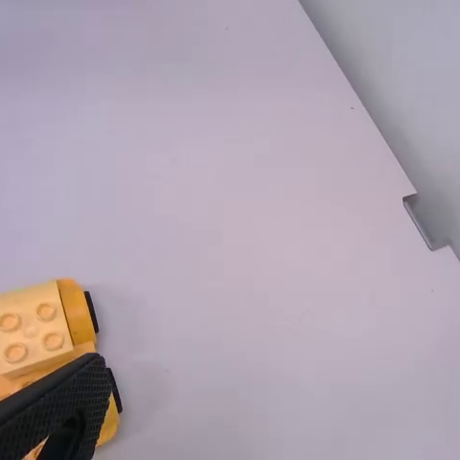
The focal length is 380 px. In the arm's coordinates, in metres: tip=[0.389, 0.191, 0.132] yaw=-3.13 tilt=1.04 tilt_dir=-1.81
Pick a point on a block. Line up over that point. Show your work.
Block: at (30, 331)
Where the gripper would land: (180, 420)
Error right in the image ≈ -0.087 m
Error up in the image ≈ 0.035 m
Image right, in the arm's axes = (cos(yaw), sin(yaw)) = (cos(-3.13), sin(-3.13)) = (-1.000, -0.012)
Image up, in the arm's axes = (-sin(yaw), cos(yaw)) = (0.012, -1.000)
Move = error right × image right + error up × image up = -0.087 × (-1.000, -0.012) + 0.035 × (0.012, -1.000) = (0.087, -0.034) m
Goal = tip + move = (0.389, 0.191) + (0.087, -0.034) = (0.476, 0.157) m
Length of the move = √(0.087² + (-0.034)²) = 0.093 m
Already lined up (within 0.02 m)? 0.093 ≥ 0.02, so no
